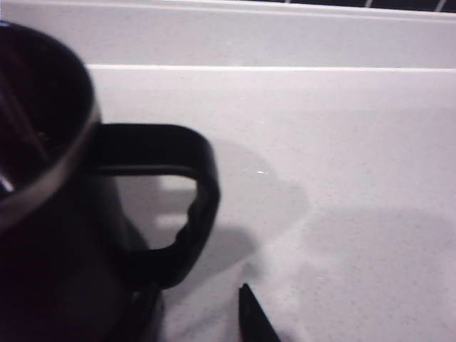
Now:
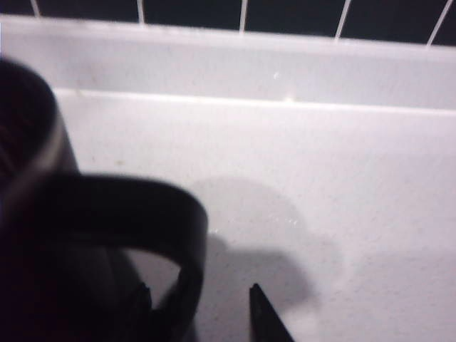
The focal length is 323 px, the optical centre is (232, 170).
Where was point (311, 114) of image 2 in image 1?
[269, 76]
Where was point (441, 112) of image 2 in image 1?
[380, 69]
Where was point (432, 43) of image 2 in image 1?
[371, 6]
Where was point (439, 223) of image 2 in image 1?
[382, 162]
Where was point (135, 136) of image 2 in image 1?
[106, 107]
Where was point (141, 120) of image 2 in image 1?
[108, 90]
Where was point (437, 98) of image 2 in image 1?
[376, 56]
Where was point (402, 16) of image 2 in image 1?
out of view
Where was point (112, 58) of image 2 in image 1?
[71, 28]
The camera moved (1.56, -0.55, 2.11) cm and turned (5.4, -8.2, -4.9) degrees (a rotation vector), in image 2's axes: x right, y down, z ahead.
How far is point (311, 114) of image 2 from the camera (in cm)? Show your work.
Same point in image 1: (269, 76)
Lens distortion: small
Corrected for the turn = (269, 76) rotated by (-5.4, 8.2, 4.9) degrees = (322, 112)
Parallax in x = 322 − 311 = 11 px
Pixels from centre = 322 − 232 = 90 px
Depth = (focal length × move right − pixels from centre × move ahead) ÷ parallax = (323 × 1.56 − 90 × 2.11) ÷ 11 = (503.88 − 189.9) ÷ 11 = 313.98 ÷ 11 = 28.5 cm
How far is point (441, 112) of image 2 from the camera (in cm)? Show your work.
Same point in image 1: (380, 69)
Lens distortion: small
Corrected for the turn = (380, 69) rotated by (-5.4, 8.2, 4.9) degrees = (443, 110)
Parallax in x = 443 − 441 = 2 px, too small to triangulate
Depth ≈ 29.4 cm
